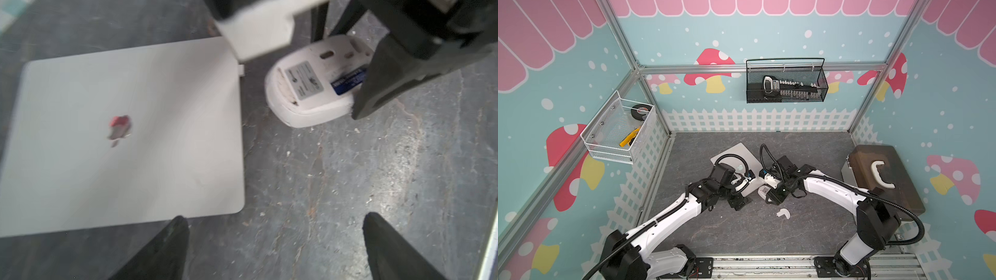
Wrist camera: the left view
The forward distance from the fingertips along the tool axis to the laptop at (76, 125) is 17 centimeters.
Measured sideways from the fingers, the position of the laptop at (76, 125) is 26 centimeters left.
